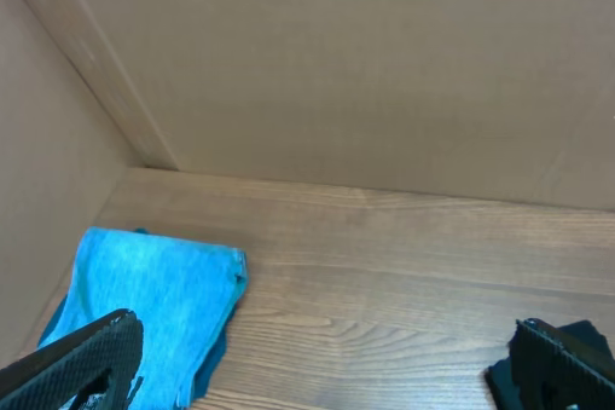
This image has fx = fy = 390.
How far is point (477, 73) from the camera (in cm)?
50.9
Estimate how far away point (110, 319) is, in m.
0.084
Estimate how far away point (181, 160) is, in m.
0.769
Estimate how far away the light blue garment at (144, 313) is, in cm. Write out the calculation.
True size ≈ 21.7 cm
Opposite edges: (72, 284), (215, 341)
Apparent size = √((215 - 72)² + (341 - 284)²) = 154 px
Distance from the camera = focal length · true size / apparent size = 390 · 21.7 / 154 = 55.0 cm
